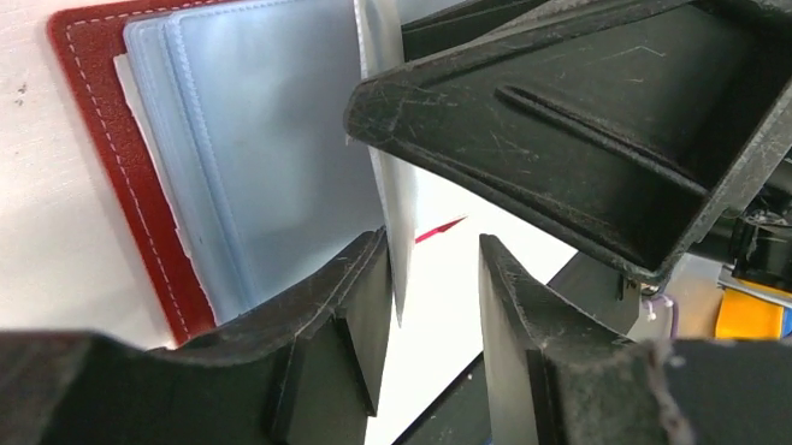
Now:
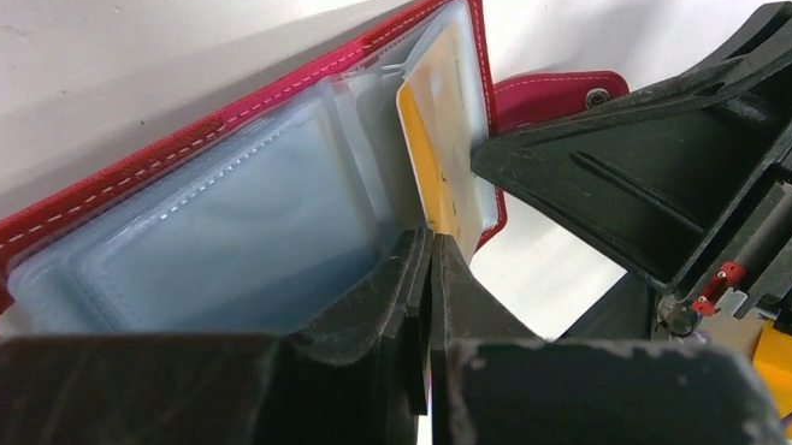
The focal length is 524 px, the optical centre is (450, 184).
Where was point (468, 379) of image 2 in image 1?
on the gripper
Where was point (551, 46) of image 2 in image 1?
hidden
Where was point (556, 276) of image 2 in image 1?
hidden
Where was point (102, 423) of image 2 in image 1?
on the gripper
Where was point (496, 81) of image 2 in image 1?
hidden
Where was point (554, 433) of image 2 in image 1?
on the gripper
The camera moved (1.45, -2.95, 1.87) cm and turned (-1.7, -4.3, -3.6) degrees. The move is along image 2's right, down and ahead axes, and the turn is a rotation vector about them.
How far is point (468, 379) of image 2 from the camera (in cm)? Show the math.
Match in image 1: it moves with the camera, so can't triangulate
Depth by eye: about 3.2 cm
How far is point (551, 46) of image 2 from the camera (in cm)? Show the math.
Match in image 1: hidden, so can't triangulate
Depth by eye: about 21.7 cm
